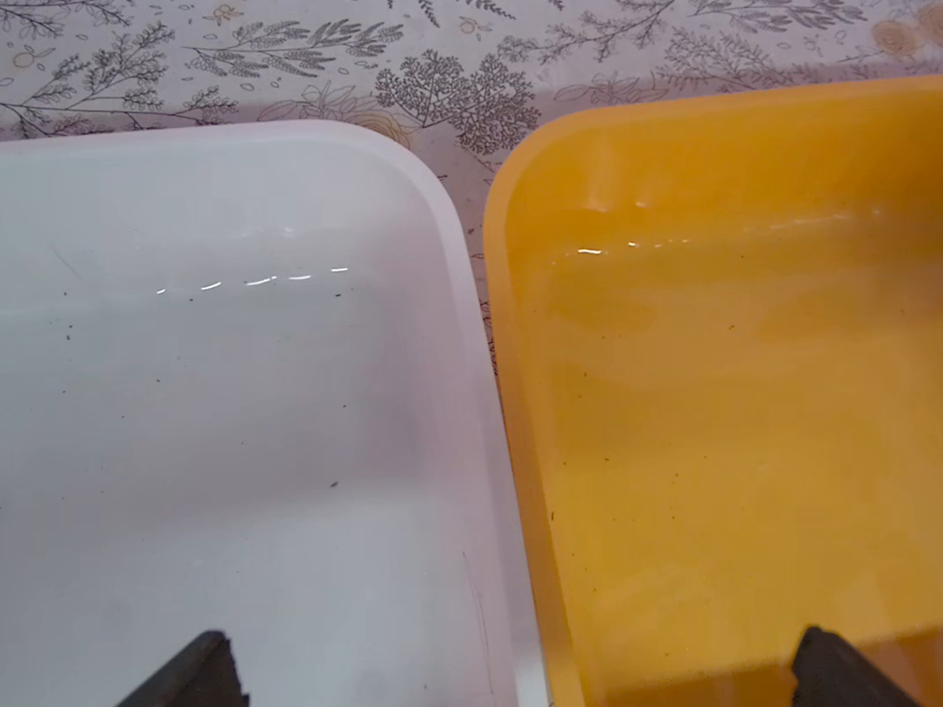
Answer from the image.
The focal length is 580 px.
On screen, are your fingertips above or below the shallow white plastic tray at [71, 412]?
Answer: Below
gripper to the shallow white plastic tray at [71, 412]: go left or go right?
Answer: Left
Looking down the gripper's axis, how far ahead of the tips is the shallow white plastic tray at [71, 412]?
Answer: 12 cm
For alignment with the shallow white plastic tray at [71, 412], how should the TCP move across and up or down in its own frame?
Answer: 18 cm to the left, 4 cm down
